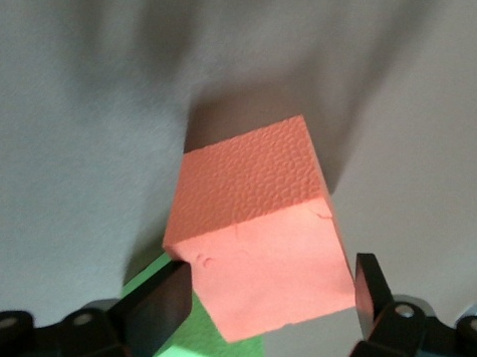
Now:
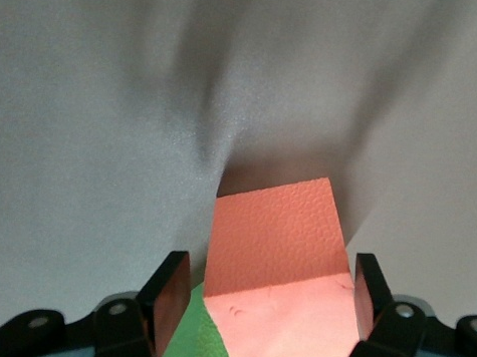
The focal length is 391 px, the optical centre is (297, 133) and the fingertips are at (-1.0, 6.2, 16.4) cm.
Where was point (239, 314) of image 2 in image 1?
[209, 263]
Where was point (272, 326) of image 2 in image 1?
[249, 274]
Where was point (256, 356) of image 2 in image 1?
[239, 313]
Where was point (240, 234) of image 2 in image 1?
[207, 181]
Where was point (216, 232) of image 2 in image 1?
[182, 183]
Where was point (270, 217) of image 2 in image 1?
[239, 160]
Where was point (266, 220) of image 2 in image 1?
[235, 163]
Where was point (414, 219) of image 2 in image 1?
[397, 166]
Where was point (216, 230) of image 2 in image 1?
[182, 182]
